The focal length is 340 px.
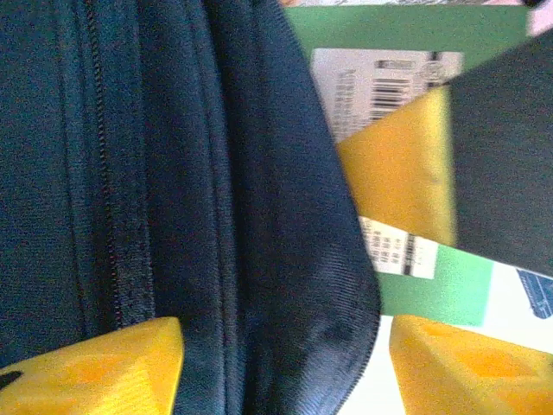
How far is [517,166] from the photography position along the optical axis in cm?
6.8

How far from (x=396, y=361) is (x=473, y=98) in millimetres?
67

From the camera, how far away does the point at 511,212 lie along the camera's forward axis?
6.9 cm

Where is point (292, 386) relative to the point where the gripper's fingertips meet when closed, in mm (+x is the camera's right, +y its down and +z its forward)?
(2, 16, 0)

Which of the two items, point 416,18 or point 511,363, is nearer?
point 511,363

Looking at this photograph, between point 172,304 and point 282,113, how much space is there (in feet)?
0.21

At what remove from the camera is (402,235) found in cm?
9.7

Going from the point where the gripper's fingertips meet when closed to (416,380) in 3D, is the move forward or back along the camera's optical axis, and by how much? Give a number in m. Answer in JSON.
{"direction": "back", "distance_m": 0.017}

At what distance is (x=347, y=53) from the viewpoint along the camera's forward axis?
9.8cm

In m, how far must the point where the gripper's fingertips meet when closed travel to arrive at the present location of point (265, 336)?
0.009

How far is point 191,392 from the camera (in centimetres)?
9.5

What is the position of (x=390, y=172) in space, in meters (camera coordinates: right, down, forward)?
(0.026, -0.008, 0.079)

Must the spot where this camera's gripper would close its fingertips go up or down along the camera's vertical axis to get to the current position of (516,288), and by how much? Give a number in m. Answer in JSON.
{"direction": "down", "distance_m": 0.041}

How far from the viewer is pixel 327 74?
0.325 feet

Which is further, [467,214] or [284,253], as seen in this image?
[284,253]

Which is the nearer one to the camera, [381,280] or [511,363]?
[511,363]

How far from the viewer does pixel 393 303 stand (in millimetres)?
101

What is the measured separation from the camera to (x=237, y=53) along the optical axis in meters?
0.10

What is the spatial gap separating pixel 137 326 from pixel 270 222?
4.4 centimetres

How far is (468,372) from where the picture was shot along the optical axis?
0.06 meters

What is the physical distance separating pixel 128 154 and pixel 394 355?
0.09 meters

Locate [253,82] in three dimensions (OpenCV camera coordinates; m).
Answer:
(-0.007, -0.036, 0.095)

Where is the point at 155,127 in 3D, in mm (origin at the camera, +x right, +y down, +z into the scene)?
(-35, -23, 95)

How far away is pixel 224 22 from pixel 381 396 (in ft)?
0.98
